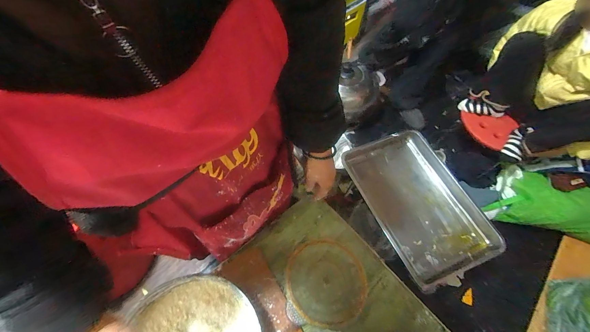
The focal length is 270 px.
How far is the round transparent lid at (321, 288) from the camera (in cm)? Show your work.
Edges: (328, 239), (328, 328)
Real size ≈ 19.2 cm
Size in pixels = 328 - 239 = 89 px
Depth = focal length * real size / size in pixels = 270 * 19.2 / 89 = 58.2 cm
